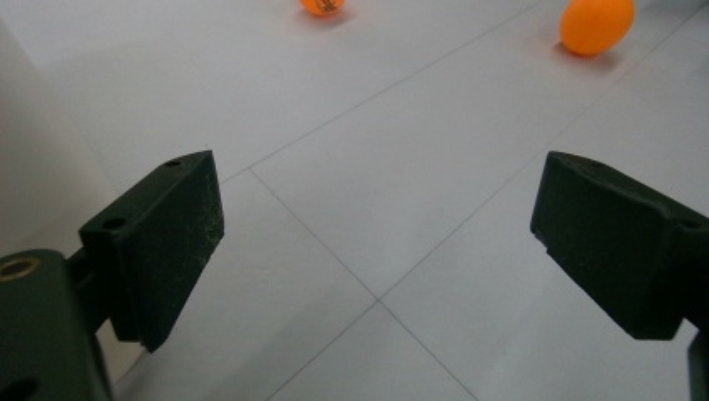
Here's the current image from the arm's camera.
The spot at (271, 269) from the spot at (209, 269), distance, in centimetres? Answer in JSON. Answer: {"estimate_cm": 2.5}
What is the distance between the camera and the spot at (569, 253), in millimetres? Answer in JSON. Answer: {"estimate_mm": 82}
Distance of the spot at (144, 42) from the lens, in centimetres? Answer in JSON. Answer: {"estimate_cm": 25.3}
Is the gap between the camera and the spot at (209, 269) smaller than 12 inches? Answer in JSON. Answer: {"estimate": true}
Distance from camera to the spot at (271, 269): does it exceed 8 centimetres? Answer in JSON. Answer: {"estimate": true}
